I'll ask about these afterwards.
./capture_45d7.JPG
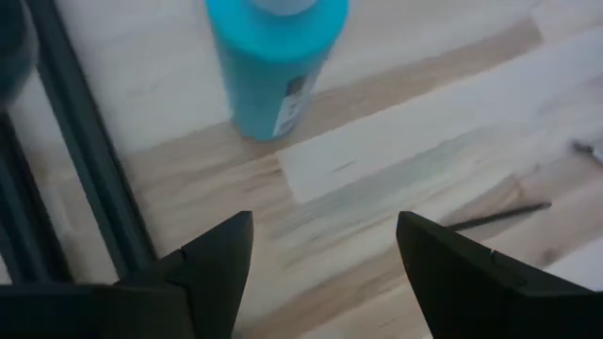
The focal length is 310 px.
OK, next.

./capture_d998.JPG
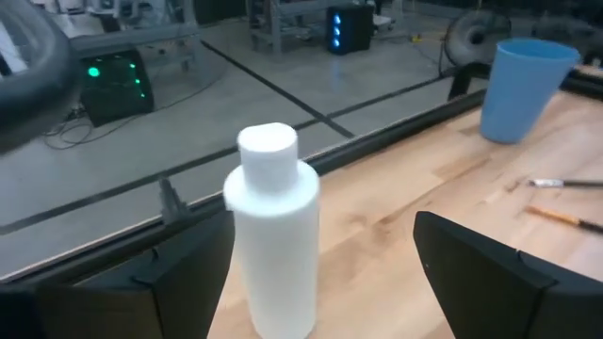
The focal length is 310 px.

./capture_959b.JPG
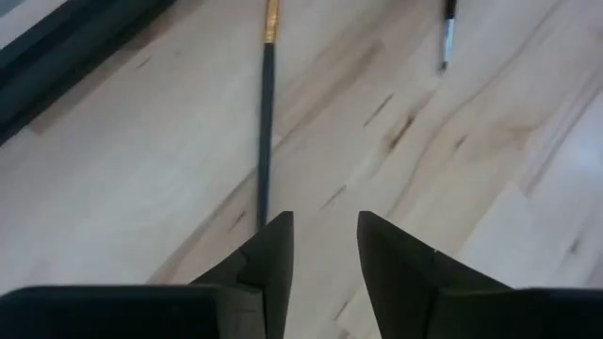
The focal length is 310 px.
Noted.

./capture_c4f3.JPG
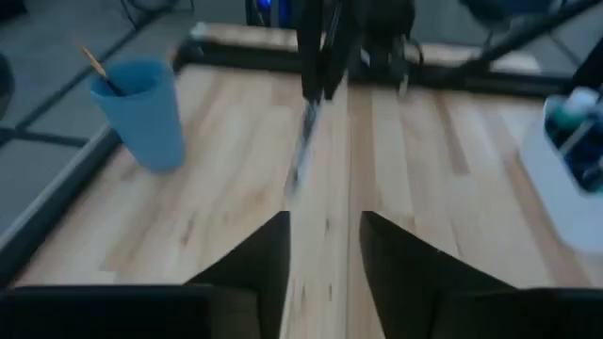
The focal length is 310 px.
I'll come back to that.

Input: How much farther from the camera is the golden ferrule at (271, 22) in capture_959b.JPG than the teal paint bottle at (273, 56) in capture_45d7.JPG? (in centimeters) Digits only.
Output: 8.0
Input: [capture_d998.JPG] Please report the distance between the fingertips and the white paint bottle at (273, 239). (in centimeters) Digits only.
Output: 4.7
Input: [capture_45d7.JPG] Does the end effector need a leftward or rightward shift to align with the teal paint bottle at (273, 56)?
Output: left
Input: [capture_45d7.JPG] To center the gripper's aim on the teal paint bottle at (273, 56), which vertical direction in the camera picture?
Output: up
